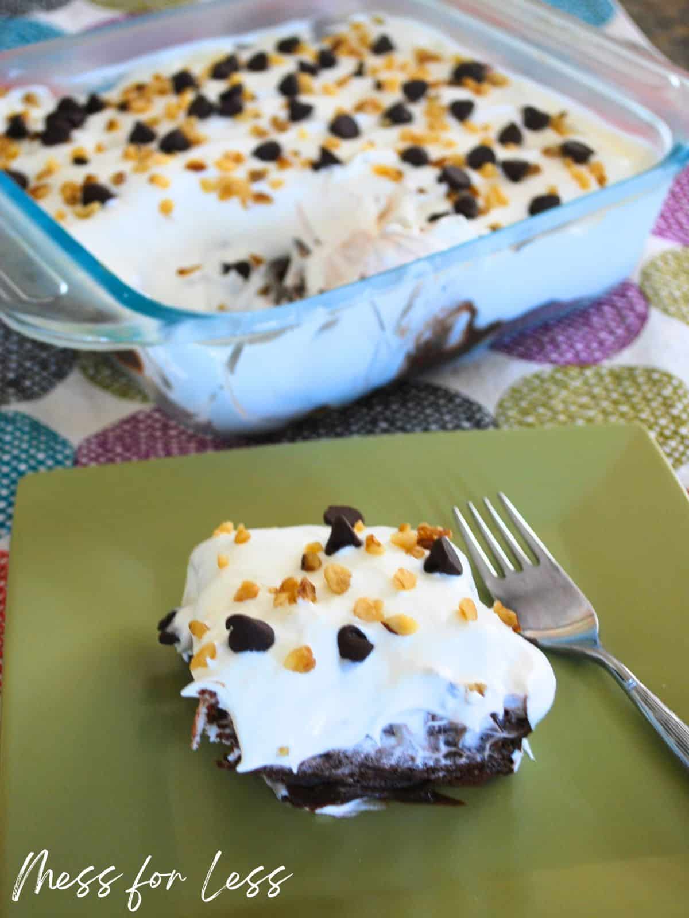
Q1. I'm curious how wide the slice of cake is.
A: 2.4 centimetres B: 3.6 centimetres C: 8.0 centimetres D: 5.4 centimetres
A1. C

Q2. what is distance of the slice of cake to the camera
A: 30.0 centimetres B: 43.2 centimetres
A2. A

